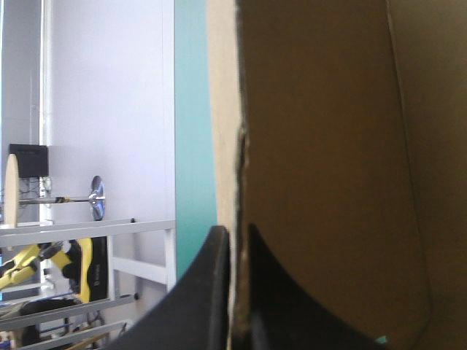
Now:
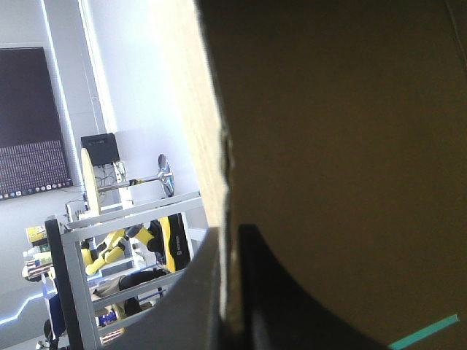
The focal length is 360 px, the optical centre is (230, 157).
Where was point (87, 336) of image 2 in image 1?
out of view
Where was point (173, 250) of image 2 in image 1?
[90, 279]
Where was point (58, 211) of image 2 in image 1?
out of view
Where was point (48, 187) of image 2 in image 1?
out of view
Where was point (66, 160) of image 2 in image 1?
out of view
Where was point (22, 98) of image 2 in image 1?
out of view
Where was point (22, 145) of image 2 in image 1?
out of view
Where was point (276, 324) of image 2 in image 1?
on the gripper
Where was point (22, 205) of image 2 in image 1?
out of view
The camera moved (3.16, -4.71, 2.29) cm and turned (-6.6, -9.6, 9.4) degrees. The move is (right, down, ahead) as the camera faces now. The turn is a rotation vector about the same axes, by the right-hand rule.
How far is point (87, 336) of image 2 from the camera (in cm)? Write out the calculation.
Match in image 1: out of view, so can't triangulate
Depth ≈ 134.8 cm
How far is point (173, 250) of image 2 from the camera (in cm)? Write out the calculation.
Match in image 1: (90, 279)
Lens distortion: small
Corrected for the turn = (90, 279) rotated by (6.6, 9.6, -9.4) degrees = (175, 245)
Shift in y = 245 - 250 = -5 px, too small to triangulate
Depth ≈ 365.1 cm
